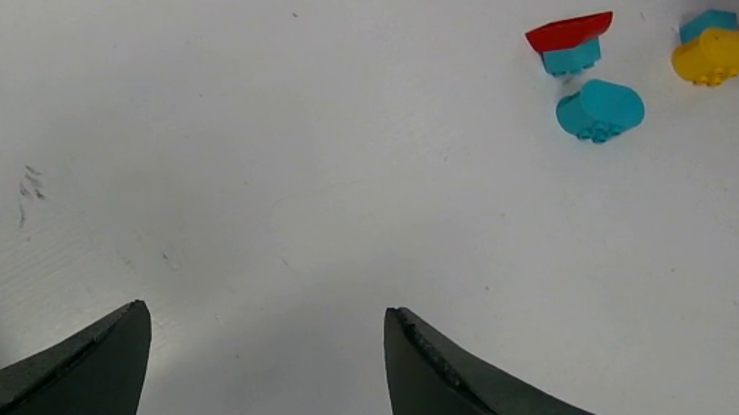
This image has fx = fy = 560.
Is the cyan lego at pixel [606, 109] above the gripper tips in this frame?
Yes.

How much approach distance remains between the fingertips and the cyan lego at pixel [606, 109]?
0.309 metres or so.

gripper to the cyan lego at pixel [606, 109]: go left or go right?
Right, no doubt.

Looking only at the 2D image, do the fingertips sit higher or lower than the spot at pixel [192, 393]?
In the 2D image, the fingertips appear higher than the spot at pixel [192, 393].

